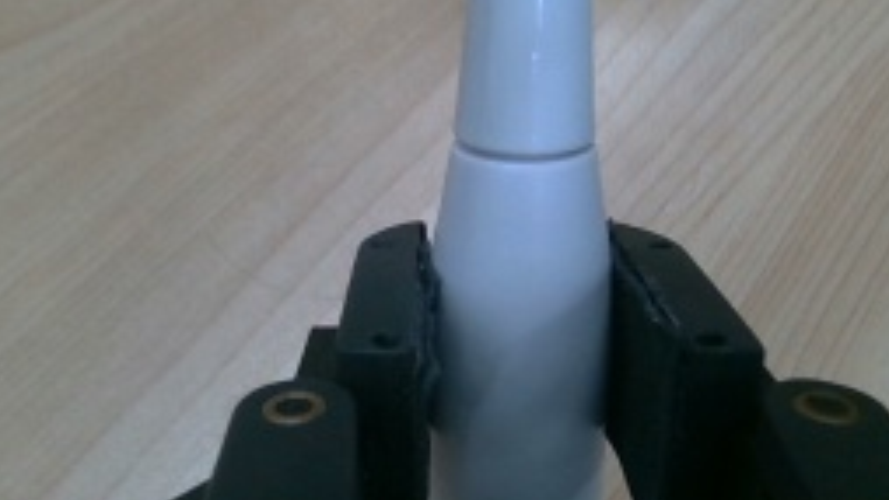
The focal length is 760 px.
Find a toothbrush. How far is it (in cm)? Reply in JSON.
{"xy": [519, 232], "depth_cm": 8.8}
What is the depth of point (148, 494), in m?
0.178
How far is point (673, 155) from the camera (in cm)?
19.7
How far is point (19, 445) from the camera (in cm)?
18.1
